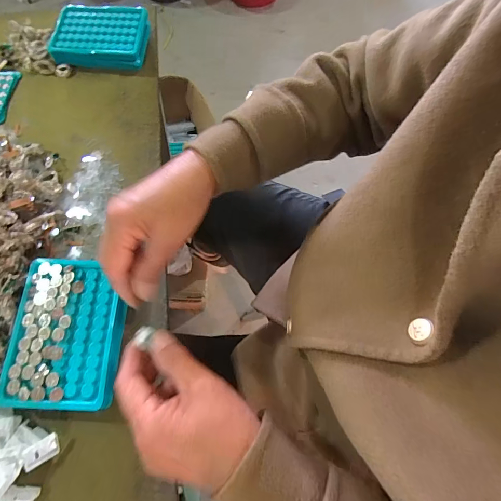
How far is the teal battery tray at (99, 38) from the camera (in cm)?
50.7
